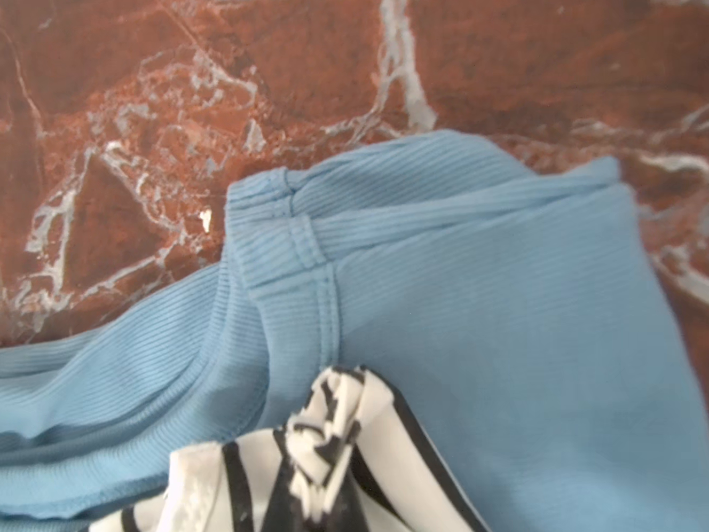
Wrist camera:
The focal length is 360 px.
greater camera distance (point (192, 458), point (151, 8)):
point (151, 8)
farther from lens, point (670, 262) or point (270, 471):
point (670, 262)
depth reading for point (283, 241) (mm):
89
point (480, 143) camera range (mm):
93
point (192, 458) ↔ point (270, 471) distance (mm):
20
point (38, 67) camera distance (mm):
112
